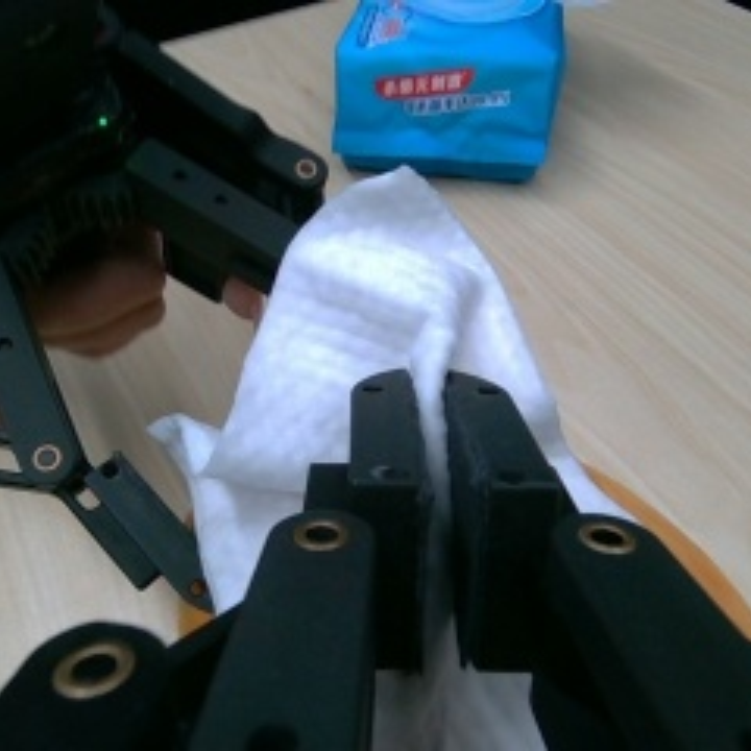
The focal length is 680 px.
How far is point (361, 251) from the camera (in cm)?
13.4
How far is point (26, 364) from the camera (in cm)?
13.0
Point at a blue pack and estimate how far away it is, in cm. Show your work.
Location: (445, 64)
Edge pixels: (335, 84), (557, 91)
Apparent size = sqrt((557 - 335)^2 + (91 - 84)^2) = 222 px
Physical size ≈ 10.8 cm
Distance from the camera = focal length * physical size / apparent size = 680 * 10.8 / 222 = 33.1 cm
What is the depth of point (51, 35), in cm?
13.2
